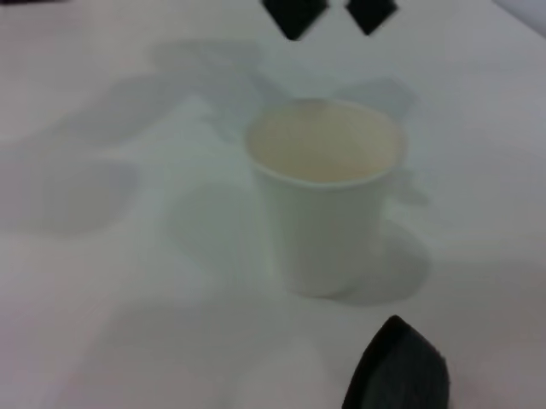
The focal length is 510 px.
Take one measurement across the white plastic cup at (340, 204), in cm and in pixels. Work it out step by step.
Physical size ≈ 9.8 cm
Endpoints: (313, 99), (360, 277)
Apparent size = √((360 − 313)² + (277 − 99)²) = 184 px
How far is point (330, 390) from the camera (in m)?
0.233
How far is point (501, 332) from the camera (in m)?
0.255
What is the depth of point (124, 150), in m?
0.372
